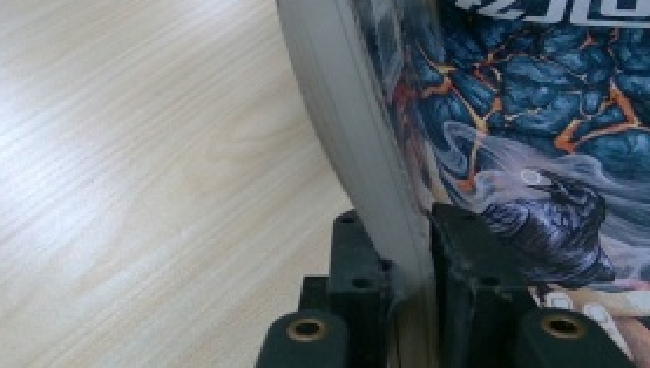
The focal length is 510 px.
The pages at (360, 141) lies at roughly 3.2 in from the camera.
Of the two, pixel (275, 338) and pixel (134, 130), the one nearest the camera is pixel (275, 338).
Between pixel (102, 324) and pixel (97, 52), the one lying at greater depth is pixel (97, 52).
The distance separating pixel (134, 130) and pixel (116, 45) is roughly 3.5 in.
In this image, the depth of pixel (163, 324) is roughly 6.8 in.
